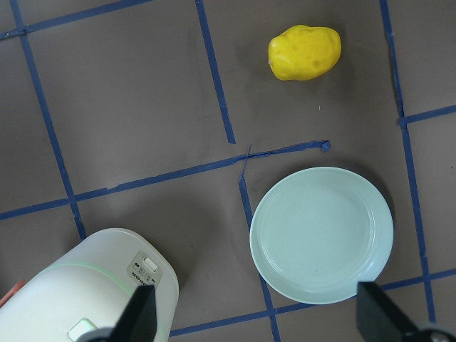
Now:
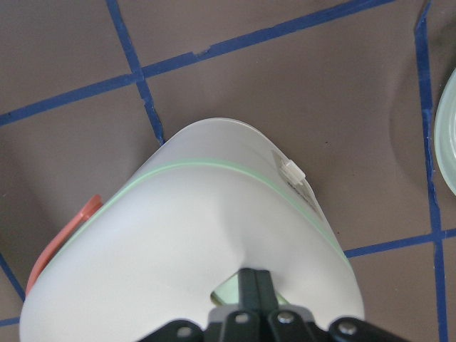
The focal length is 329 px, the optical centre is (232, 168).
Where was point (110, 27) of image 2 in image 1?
[56, 171]
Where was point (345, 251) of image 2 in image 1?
[208, 322]
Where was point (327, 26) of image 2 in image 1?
[187, 177]
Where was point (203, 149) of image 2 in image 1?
[87, 257]
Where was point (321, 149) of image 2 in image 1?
[188, 250]
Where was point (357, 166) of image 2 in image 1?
[212, 262]
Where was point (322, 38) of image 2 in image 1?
[184, 184]
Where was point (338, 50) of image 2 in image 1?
[194, 191]
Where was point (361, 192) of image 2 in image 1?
[217, 280]
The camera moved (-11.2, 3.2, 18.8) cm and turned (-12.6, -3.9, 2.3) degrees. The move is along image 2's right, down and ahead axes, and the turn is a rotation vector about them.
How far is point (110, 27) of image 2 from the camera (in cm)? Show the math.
Same point in image 1: (56, 171)
Lens distortion: small
Without the rotation = (56, 171) rotated by (12.6, 3.9, -2.3) degrees = (80, 105)
Shift in y = 105 − 27 = 78 px
Pixels from centre = 105 − 168 = -63 px
Depth = (focal length × move down − pixels from centre × move ahead) / shift = (329 × 3.2 − (-63) × 18.8) / 78 = (1052.8 − (-1184.4)) / 78 = 2237.2 / 78 = 28.7 cm
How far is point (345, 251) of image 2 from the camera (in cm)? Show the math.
Same point in image 1: (208, 322)
Lens distortion: small
Without the rotation = (208, 322) rotated by (12.6, 3.9, -2.3) degrees = (236, 241)
Shift in x = 236 − 345 = -109 px
Pixels from centre = 236 − 232 = 4 px
Depth = (focal length × move right − pixels from centre × move ahead) / shift = (329 × (-11.2) − 4 × 18.8) / (-109) = (-3684.8 − 75.2) / (-109) = -3760 / (-109) = 34.5 cm
